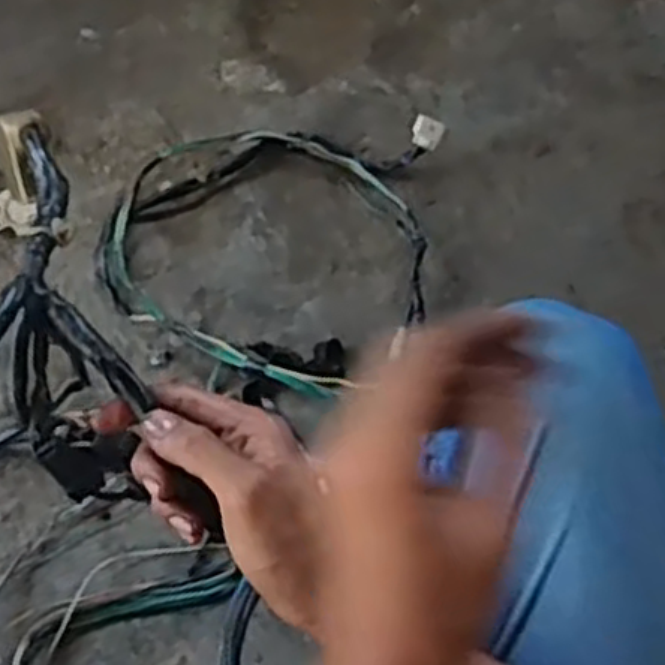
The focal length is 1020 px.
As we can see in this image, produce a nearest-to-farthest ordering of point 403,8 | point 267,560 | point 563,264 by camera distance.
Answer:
point 267,560 < point 563,264 < point 403,8

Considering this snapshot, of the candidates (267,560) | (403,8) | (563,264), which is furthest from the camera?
(403,8)

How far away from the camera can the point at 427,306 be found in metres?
0.907

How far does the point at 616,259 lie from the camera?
0.930 m

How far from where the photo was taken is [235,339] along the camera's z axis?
2.899ft

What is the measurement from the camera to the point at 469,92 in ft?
3.258

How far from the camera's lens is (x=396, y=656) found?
1.172ft

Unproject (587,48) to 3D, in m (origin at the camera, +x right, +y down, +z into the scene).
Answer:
(0.250, -0.277, 1.014)

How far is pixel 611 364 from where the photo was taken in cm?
52.2

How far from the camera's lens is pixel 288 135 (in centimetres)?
94.6

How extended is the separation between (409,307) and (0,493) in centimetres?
37.8

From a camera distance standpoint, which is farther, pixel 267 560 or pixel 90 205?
pixel 90 205

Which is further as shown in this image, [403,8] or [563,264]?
[403,8]

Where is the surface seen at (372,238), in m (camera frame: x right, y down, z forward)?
(0.036, -0.085, 0.935)

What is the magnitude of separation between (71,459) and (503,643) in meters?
0.245

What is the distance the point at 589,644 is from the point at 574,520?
62 mm

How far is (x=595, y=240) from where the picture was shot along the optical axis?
0.941 m

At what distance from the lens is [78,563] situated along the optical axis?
806mm

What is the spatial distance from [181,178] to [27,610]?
15.96 inches

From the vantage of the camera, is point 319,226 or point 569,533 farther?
point 319,226

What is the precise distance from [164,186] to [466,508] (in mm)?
654

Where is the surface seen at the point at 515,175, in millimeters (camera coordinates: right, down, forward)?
(171, -145, 961)

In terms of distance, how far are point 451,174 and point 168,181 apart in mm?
262
